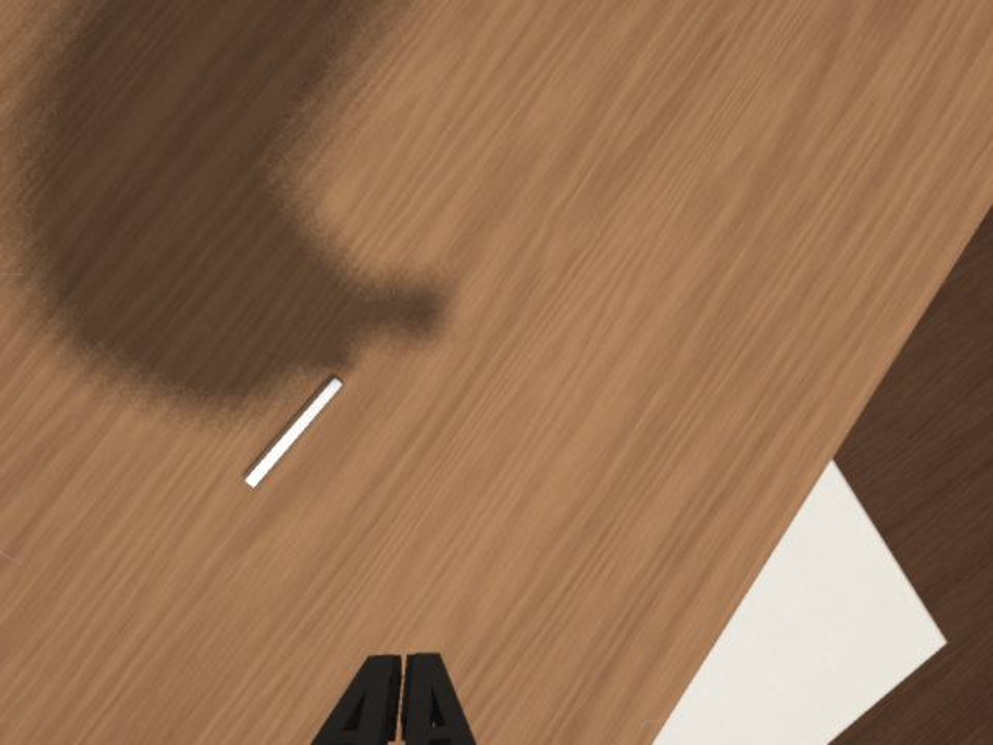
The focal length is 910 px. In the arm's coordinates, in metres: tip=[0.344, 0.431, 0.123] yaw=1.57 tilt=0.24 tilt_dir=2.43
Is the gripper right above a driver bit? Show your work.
Driver bit: at (294, 432)
Where the gripper would land: (352, 524)
Gap right in the image: about -0.020 m
Gap up in the image: about 0.034 m
Image right, in the arm's axes = (cos(yaw), sin(yaw)) = (cos(1.57), sin(1.57)) = (0.001, 1.000)
Image up, in the arm's axes = (-sin(yaw), cos(yaw)) = (-1.000, 0.001)
Move = gap right * image right + gap up * image up = -0.020 * (0.001, 1.000) + 0.034 * (-1.000, 0.001) = (-0.034, -0.020) m
Target = tip + move = (0.344, 0.431) + (-0.034, -0.020) = (0.310, 0.411) m
Distance to move = sqrt((-0.034)^2 + (-0.020)^2) = 0.039 m
Lined up (within 0.02 m)? 0.039 >= 0.02, so no
